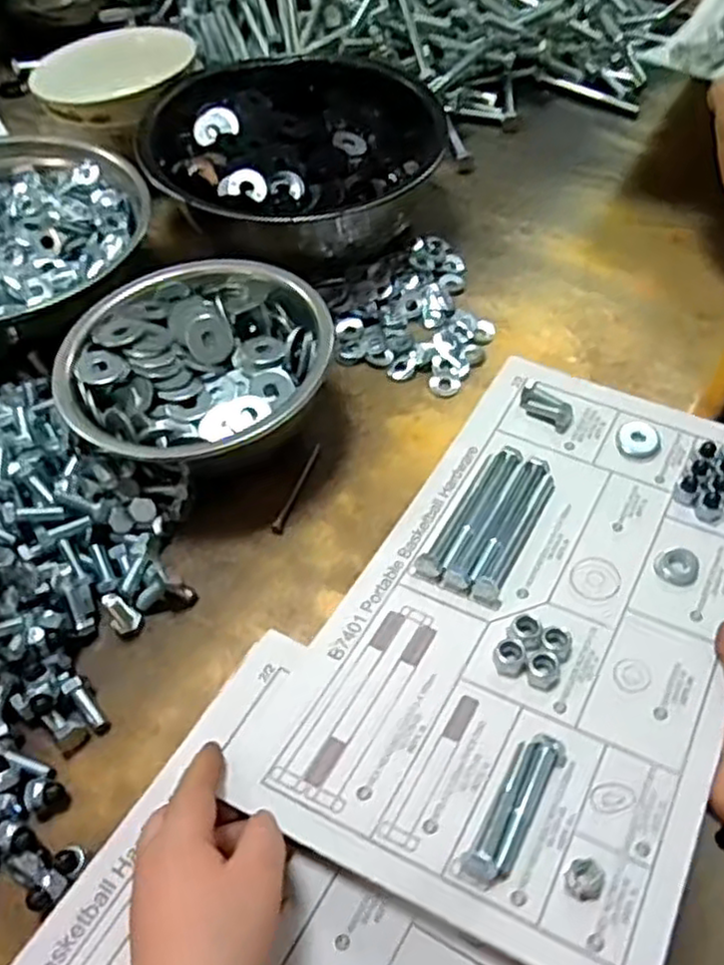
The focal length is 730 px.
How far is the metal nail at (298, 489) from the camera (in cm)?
49.6
